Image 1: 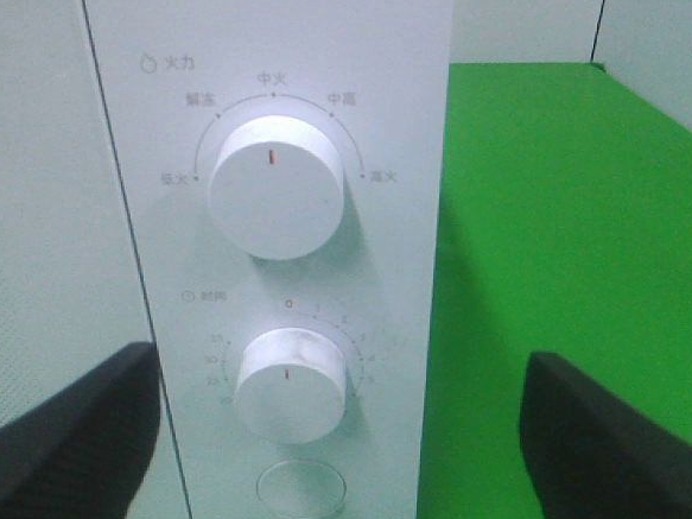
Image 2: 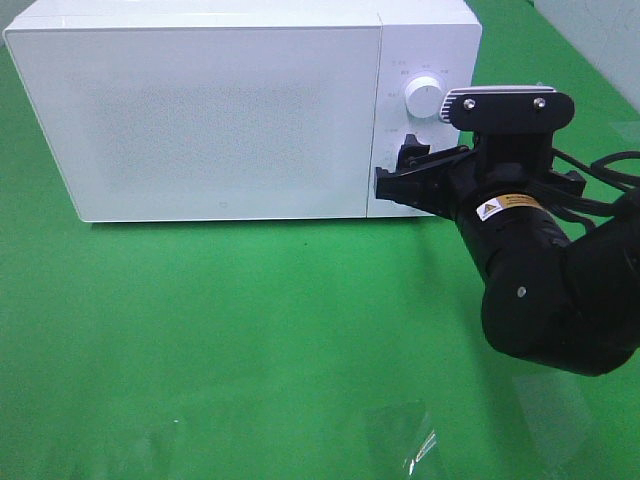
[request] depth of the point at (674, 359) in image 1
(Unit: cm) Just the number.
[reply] 34.8
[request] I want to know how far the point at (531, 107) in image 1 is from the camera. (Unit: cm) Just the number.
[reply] 74.2
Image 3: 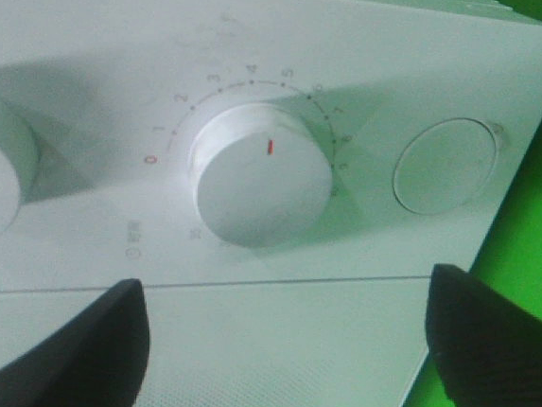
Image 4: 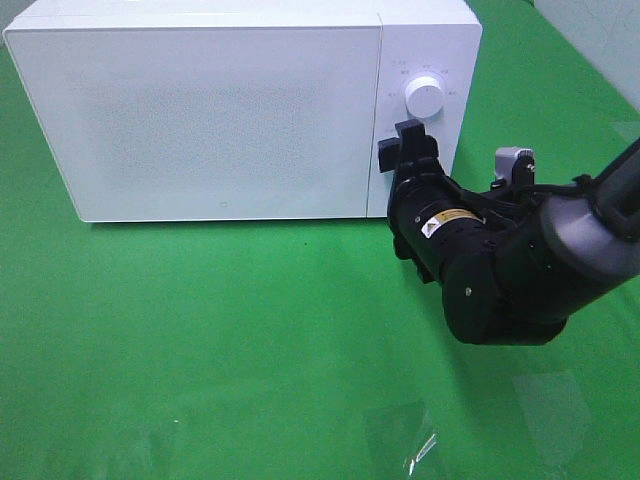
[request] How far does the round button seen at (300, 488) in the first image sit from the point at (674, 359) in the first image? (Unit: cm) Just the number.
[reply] 23.5
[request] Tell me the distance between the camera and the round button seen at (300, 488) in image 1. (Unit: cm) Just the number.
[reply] 24.2
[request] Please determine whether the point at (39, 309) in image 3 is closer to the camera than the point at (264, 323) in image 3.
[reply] Yes
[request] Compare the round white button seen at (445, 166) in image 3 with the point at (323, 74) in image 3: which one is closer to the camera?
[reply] point at (323, 74) in image 3
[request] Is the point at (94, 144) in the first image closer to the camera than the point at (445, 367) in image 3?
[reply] No
